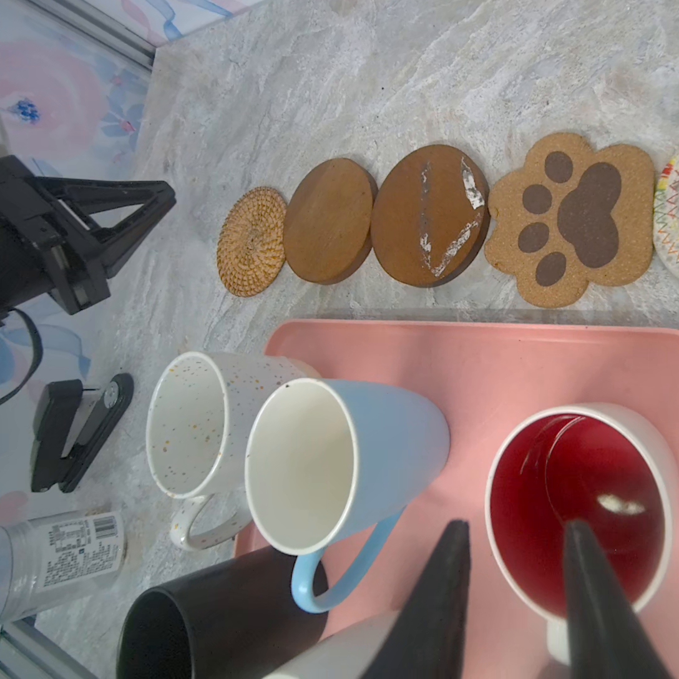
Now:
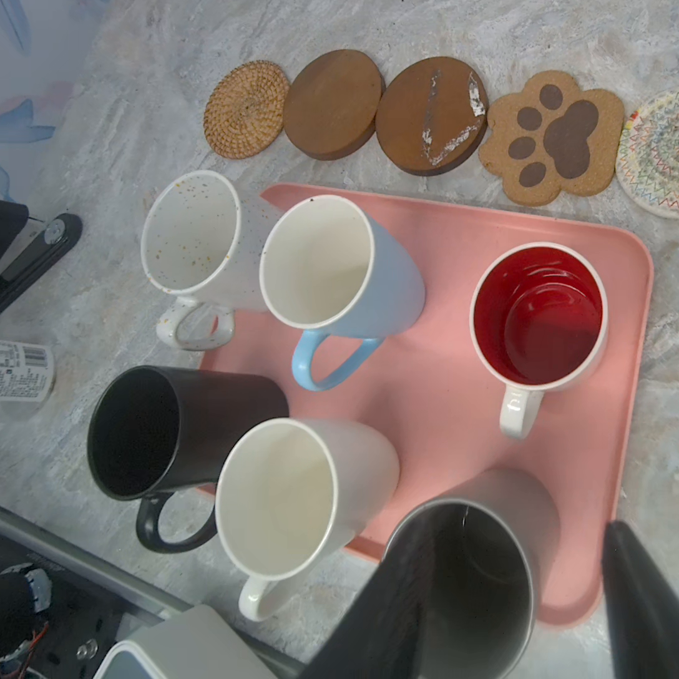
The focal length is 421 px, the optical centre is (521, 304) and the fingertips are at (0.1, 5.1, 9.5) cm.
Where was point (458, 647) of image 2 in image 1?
out of view
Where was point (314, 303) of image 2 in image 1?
[309, 505]
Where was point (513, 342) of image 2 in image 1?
[556, 504]
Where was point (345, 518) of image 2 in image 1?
out of view
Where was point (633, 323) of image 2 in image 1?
out of view
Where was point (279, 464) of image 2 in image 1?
out of view
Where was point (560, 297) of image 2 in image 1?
[607, 440]
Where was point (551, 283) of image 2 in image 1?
[591, 421]
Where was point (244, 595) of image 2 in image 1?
out of view
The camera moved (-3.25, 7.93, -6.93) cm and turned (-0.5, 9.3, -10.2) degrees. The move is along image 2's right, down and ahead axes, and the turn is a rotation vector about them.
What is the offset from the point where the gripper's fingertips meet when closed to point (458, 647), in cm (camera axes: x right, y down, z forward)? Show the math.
Same point in image 1: out of view, so can't triangulate
Depth: about 22.6 cm
Right of the camera: about -3.4 cm
Down from the camera: about 17.2 cm
Offset = (right, down, depth) - fingertips = (-3.4, 17.2, 22.6) - (0.1, 5.1, 9.5) = (-3.5, 12.1, 13.1) cm
Is that point where the fingertips would close? no
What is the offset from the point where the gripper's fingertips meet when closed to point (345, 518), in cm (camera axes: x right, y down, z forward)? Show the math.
Same point in image 1: out of view, so can't triangulate
Depth: about 24.8 cm
Right of the camera: about -10.3 cm
Down from the camera: about 11.8 cm
Offset = (right, down, depth) - fingertips = (-10.3, 11.8, 24.8) - (0.1, 5.1, 9.5) = (-10.4, 6.7, 15.3) cm
Is that point where the fingertips would close? no
